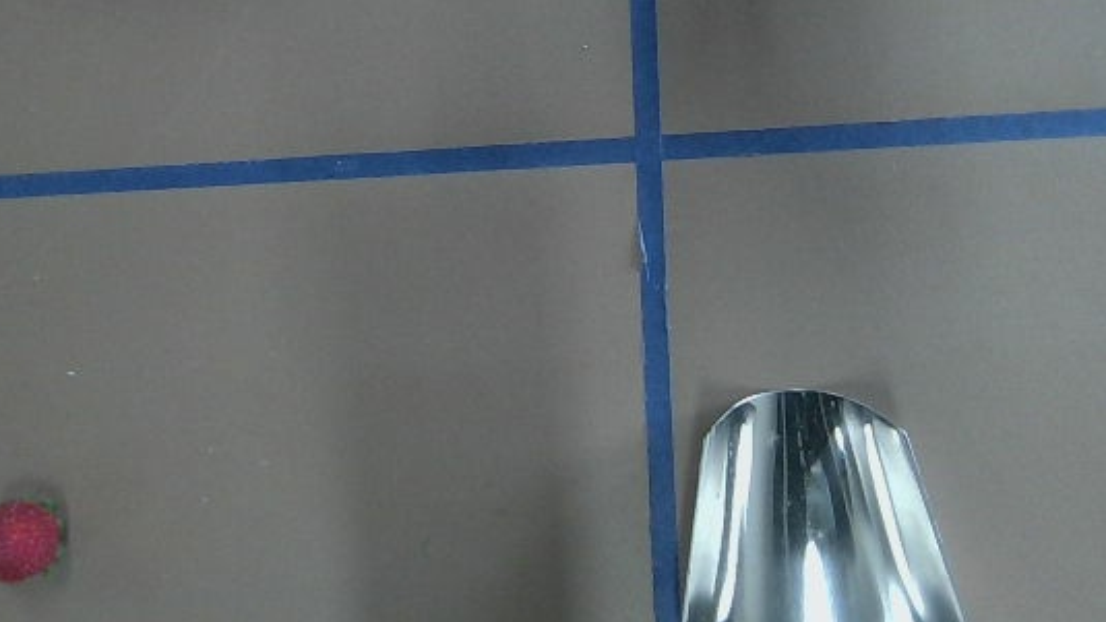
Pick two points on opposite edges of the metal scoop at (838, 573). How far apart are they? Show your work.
True size ≈ 9.0 cm
Edges: (687, 573), (949, 573)
Size in pixels = 949 - 687 = 262 px
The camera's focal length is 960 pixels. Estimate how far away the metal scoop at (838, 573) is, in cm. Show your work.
Distance = focal length × true size / size in pixels = 960 × 9.0 / 262 = 33.0 cm
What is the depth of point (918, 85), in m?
0.353
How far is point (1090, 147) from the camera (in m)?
0.344
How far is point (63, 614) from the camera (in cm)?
39.1
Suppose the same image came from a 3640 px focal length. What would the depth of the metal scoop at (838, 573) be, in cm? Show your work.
Distance = focal length × true size / size in pixels = 3640 × 9.0 / 262 = 125.0 cm
